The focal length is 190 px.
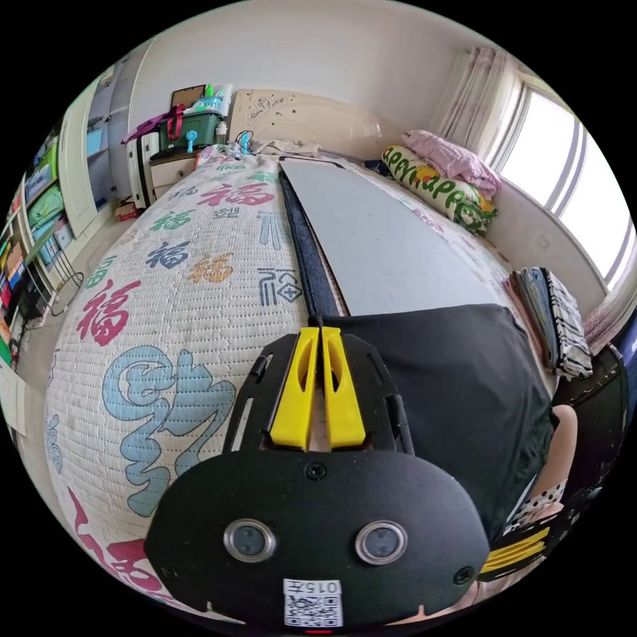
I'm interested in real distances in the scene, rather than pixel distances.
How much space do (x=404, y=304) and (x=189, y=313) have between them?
1.382ft

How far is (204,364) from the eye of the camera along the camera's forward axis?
0.244 meters

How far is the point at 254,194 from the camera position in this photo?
62.8cm

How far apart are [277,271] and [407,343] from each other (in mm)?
291

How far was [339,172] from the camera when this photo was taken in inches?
44.48

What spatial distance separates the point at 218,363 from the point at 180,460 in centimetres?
14.9

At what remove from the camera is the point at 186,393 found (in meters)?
0.214

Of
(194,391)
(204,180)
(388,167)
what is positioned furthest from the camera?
(388,167)

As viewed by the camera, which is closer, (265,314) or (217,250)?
(265,314)

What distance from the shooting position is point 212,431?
0.196 m

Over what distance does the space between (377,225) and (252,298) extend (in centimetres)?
53.6

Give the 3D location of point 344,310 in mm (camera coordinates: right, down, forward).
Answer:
(45, -27, 338)

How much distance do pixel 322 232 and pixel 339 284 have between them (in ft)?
0.683

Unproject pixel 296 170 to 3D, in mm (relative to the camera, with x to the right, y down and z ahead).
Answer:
(-147, -992, 944)

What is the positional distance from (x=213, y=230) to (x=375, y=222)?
0.543 m

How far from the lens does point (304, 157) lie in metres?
1.475

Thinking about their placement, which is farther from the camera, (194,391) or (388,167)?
(388,167)

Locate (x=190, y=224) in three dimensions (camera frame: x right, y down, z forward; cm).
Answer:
(-39.0, -30.4, 43.4)

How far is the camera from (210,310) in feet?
0.959

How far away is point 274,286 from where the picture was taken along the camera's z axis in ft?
1.139

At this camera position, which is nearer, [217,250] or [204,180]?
[217,250]

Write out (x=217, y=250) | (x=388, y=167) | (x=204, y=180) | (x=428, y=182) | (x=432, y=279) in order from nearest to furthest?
(x=217, y=250) → (x=432, y=279) → (x=204, y=180) → (x=428, y=182) → (x=388, y=167)

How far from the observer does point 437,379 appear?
28.0 centimetres
